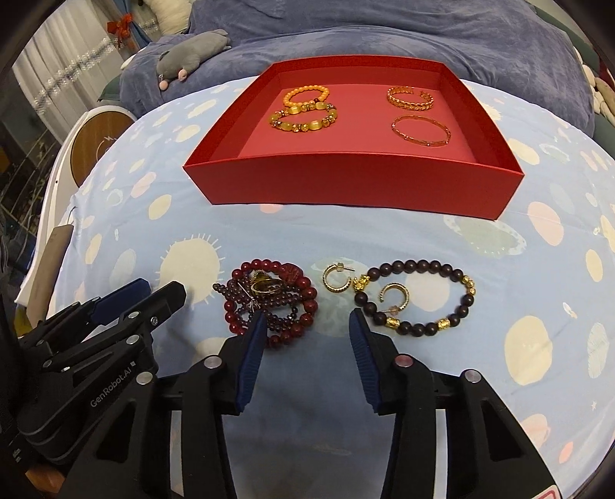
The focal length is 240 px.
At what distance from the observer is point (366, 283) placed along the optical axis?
137mm

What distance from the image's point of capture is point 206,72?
0.697m

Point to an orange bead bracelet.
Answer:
(306, 94)

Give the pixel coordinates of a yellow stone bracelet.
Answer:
[304, 118]

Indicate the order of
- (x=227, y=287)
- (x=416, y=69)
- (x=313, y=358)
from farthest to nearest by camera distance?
(x=416, y=69) → (x=227, y=287) → (x=313, y=358)

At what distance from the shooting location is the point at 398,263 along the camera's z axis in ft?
0.448

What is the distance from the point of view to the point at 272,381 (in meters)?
0.123

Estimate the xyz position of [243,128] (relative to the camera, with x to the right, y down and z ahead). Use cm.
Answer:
(-7.0, -14.0, 22.3)

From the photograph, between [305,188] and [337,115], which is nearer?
[305,188]

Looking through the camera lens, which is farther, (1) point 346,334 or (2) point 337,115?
(2) point 337,115

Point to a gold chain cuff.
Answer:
(410, 99)

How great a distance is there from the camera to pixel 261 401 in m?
0.118

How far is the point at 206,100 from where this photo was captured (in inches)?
13.98

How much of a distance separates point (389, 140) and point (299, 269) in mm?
153

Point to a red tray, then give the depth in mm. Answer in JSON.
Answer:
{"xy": [346, 184], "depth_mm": 147}

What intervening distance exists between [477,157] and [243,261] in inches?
8.58

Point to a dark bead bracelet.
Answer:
(415, 298)

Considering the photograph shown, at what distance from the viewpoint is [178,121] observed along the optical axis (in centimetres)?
33.5

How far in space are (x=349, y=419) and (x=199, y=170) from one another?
190mm

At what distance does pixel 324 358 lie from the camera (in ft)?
0.408

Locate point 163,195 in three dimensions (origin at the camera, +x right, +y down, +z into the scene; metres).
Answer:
(-0.162, -0.071, 0.225)

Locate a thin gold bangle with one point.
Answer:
(420, 129)

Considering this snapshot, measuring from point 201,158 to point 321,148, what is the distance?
108mm
